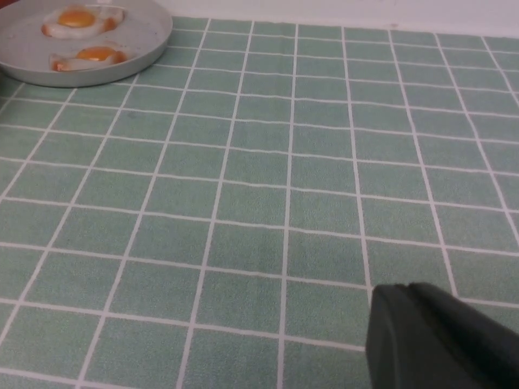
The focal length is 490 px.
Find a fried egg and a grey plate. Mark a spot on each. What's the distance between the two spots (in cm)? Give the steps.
Fried egg: at (78, 22), depth ≈ 50.9 cm
Grey plate: at (11, 39), depth ≈ 49.2 cm
Offset across the image ≈ 6.7 cm
Depth offset = 50.9 - 49.2 = 1.7 cm
Total distance = √(offset across the image² + depth offset²) = √(6.7² + 1.7²) = 6.9 cm
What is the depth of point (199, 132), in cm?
39.7
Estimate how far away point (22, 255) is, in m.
0.302
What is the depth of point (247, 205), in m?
0.334
